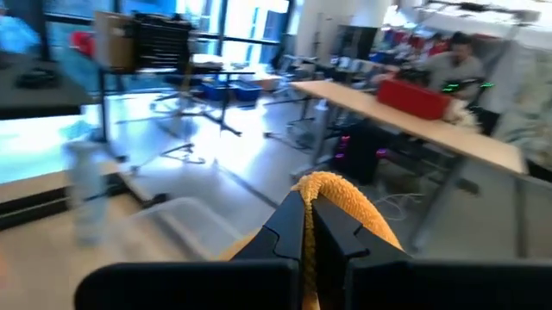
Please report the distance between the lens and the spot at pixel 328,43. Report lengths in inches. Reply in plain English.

The range from the camera to the spot at pixel 328,43 is 118.1 in.

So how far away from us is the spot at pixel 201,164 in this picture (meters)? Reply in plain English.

The spot at pixel 201,164 appears at a camera distance of 2.667 m.

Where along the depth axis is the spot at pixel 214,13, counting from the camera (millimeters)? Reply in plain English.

Relative to the camera, the spot at pixel 214,13 sits at a depth of 4040 mm.

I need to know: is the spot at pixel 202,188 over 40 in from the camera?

yes

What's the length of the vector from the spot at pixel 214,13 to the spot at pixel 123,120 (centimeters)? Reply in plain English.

The direct distance between the spot at pixel 214,13 and the spot at pixel 123,120 works out to 208.1 cm.

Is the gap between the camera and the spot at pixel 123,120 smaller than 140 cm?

no

